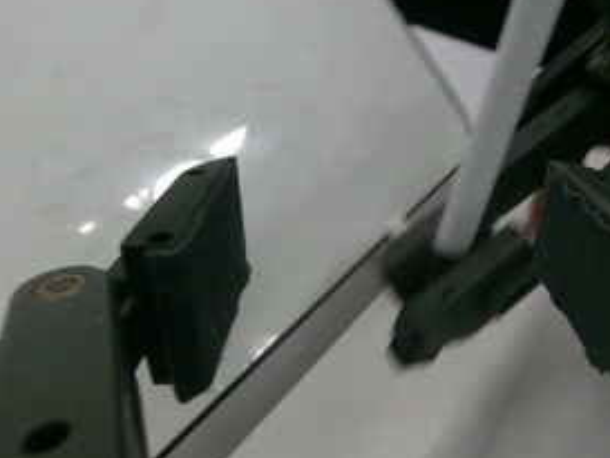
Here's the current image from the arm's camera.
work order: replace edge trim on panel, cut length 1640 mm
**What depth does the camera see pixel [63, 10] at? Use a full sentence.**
The depth of pixel [63, 10] is 21.9 cm.

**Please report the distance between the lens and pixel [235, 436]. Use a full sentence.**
The distance from the camera to pixel [235, 436] is 22.5 cm.

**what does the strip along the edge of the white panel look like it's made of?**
it looks like metal, maybe aluminium.

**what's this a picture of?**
it's a close-up from a gripper's camera, showing its dark fingers over a shiny white panel with a white rod and dark mechanical parts off to the right.

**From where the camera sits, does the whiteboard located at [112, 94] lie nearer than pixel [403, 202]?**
yes

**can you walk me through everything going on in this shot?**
dark gripper fingers reach in from the left and right edges, over a glossy white panel with bright light reflections on it. a thin edge strip runs diagonally along the panel, and on the right a blurry white rod sits up against some dark mechanical parts. there's also a thin pale cable near the top right.

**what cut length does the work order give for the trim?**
the work order says 1640 mm.

